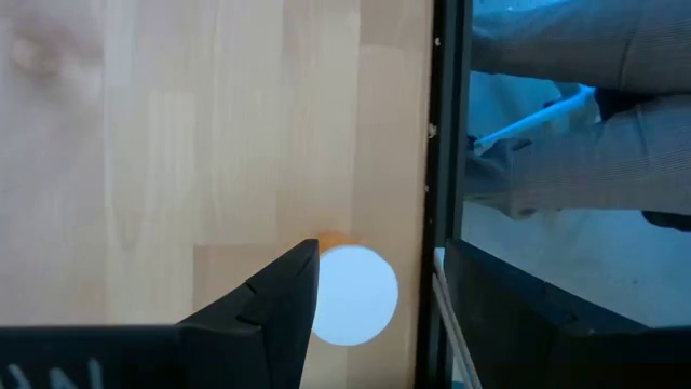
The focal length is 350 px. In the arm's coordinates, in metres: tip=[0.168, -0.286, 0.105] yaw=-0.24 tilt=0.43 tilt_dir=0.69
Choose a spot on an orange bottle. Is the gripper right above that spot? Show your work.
Orange bottle: pixel (351, 294)
Spot straight below the gripper: (345, 241)
Error right in the image ≈ 0.003 m
Error up in the image ≈ -0.023 m
Image right, in the arm's axes = (cos(yaw), sin(yaw)) = (cos(-0.24), sin(-0.24)) = (0.971, -0.238)
Image up, in the arm's axes = (-sin(yaw), cos(yaw)) = (0.238, 0.971)
Move = error right × image right + error up × image up = 0.003 × (0.971, -0.238) + (-0.023) × (0.238, 0.971) = (-0.003, -0.023) m
Goal = tip + move = (0.168, -0.286) + (-0.003, -0.023) = (0.165, -0.309) m
Distance to move = √((-0.003)² + (-0.023)²) = 0.023 m
Lined up (within 0.02 m)? 0.023 ≥ 0.02, so no
